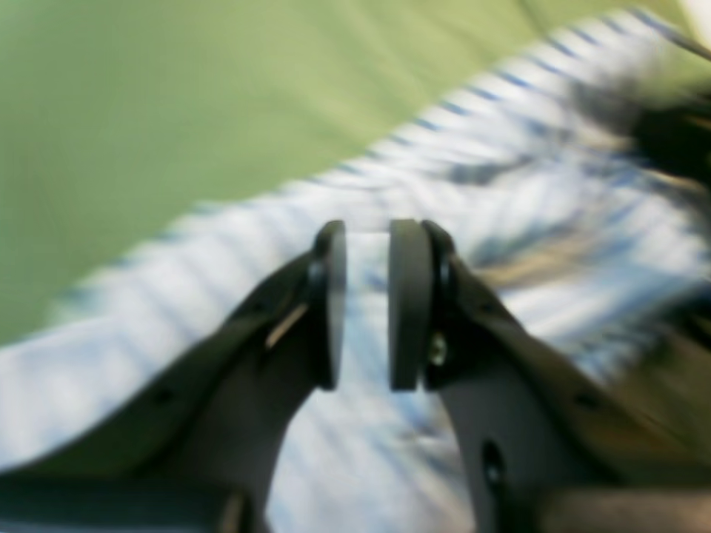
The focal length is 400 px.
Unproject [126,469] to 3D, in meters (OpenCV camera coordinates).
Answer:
(-0.028, 0.025, 0.049)

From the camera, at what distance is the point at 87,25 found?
207mm

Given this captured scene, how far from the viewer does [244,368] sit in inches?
2.85

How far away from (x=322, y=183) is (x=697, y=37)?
0.377 meters

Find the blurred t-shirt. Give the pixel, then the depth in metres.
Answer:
(409, 163), 0.228 metres

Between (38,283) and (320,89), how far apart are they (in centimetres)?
16.6

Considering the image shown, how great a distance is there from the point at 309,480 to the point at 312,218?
0.122 m

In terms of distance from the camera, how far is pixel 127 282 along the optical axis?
0.603 feet

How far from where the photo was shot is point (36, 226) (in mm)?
182

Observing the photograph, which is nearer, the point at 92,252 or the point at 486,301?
the point at 486,301

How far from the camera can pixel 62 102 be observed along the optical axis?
0.644ft

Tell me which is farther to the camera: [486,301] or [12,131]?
[12,131]

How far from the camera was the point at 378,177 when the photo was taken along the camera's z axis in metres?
0.221

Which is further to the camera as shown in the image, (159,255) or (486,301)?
(159,255)

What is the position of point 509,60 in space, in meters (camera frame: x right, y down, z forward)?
(0.103, -0.138, 0.266)

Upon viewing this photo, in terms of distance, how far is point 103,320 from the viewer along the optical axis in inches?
7.03

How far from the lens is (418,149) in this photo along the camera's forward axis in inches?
9.12
